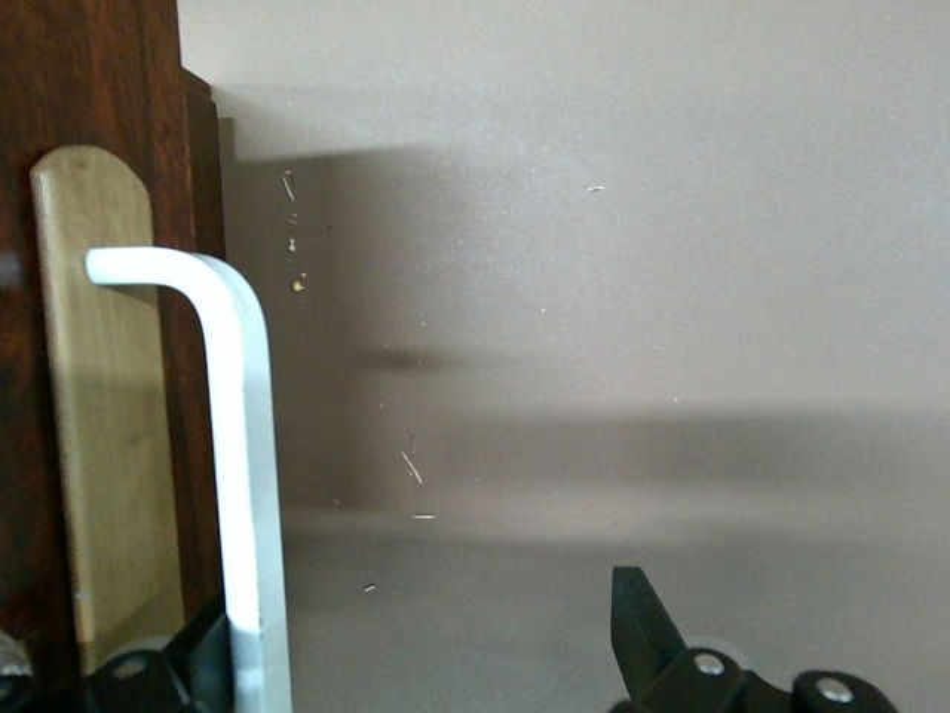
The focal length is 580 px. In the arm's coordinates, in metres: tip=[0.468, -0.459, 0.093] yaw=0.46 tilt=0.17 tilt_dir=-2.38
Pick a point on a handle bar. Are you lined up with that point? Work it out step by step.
Handle bar: pixel (245, 476)
Where the gripper would land: (492, 469)
Offset right in the image ≈ -0.027 m
Offset up in the image ≈ 0.047 m
Image right, in the arm's axes = (cos(yaw), sin(yaw)) = (cos(0.46), sin(0.46)) = (0.896, 0.444)
Image up, in the arm's axes = (-sin(yaw), cos(yaw)) = (-0.444, 0.896)
Move = offset right * image right + offset up * image up = -0.027 * (0.896, 0.444) + 0.047 * (-0.444, 0.896) = (-0.045, 0.030) m
Target = tip + move = (0.468, -0.459) + (-0.045, 0.030) = (0.423, -0.429) m
Length of the move = sqrt((-0.045)^2 + 0.030^2) = 0.054 m
Lined up (within 0.02 m)? 0.054 >= 0.02, so no
